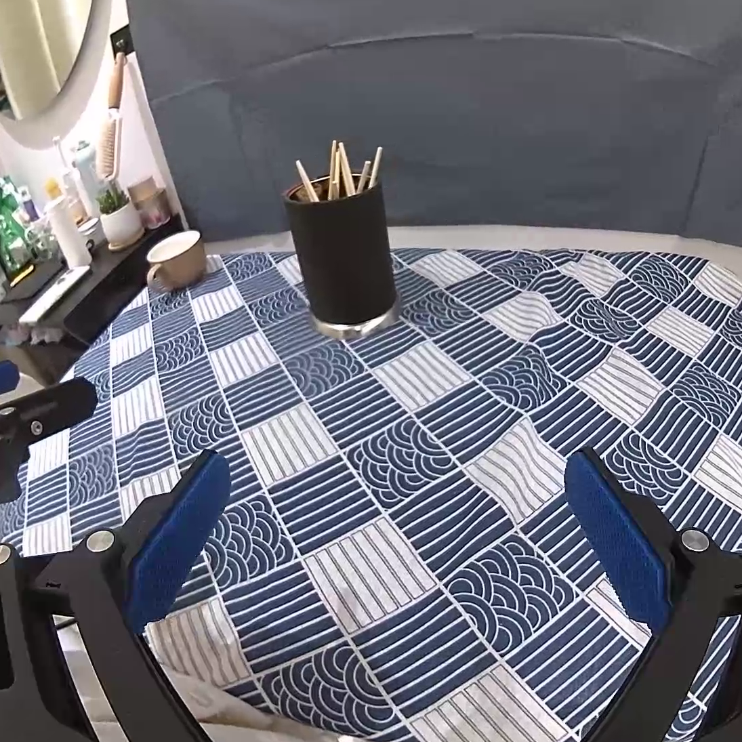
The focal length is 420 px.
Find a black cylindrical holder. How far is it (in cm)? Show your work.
Pixel: (347, 262)
Edges: (299, 264), (390, 251)
Size in pixels = sqrt((390 - 299)^2 + (264 - 251)^2) = 92 px
Real size: about 10.1 cm
Distance = focal length * real size / size in pixels = 420 * 10.1 / 92 = 46.1 cm
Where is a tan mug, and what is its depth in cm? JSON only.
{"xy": [178, 259], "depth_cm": 59.3}
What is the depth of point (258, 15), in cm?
47.9
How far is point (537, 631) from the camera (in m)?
0.21
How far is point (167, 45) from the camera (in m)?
0.52
